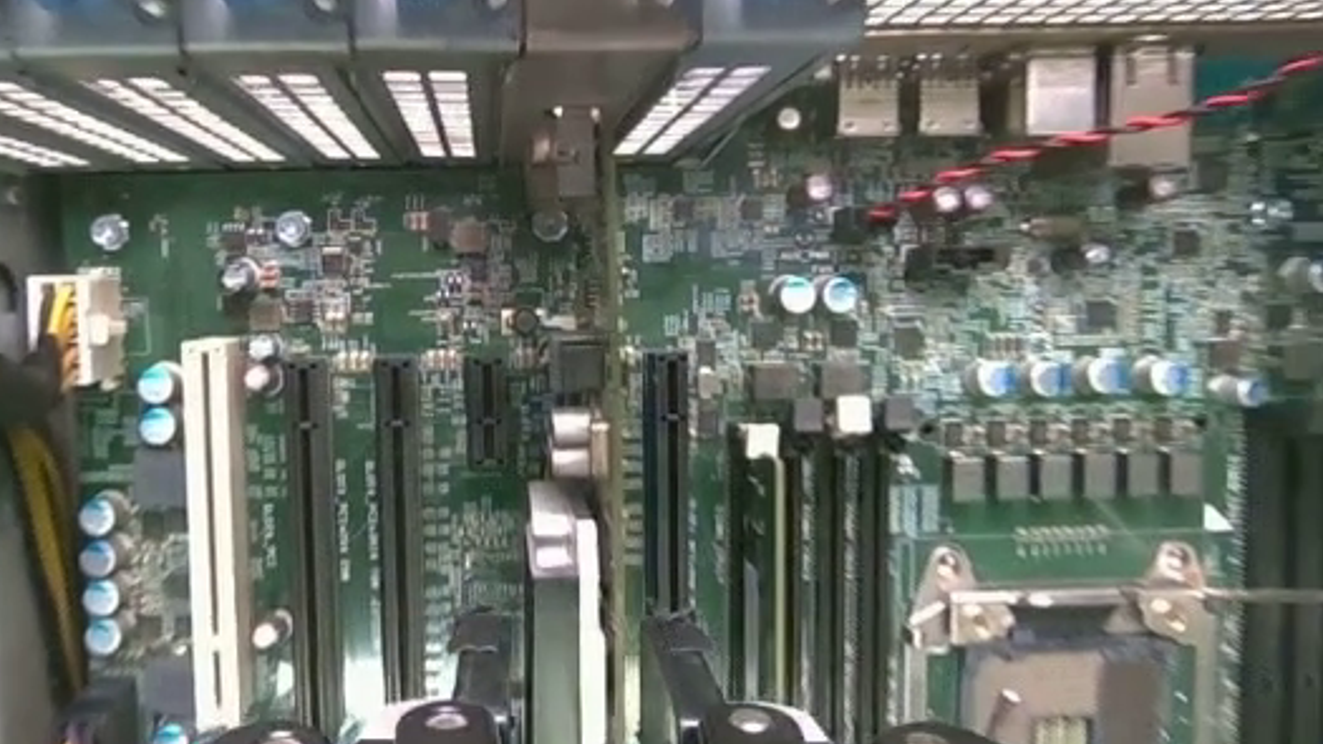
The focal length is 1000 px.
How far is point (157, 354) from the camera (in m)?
0.23
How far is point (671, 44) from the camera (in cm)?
12.2
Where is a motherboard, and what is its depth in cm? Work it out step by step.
Pixel: (916, 427)
Opposite edges: (84, 529), (1243, 455)
Span in pixels = √((1243 - 84)² + (529 - 455)²) = 1161 px
True span ≈ 27.3 cm
Depth = focal length × true span / span in pixels = 1000 × 27.3 / 1161 = 23.5 cm
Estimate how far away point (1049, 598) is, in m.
0.23
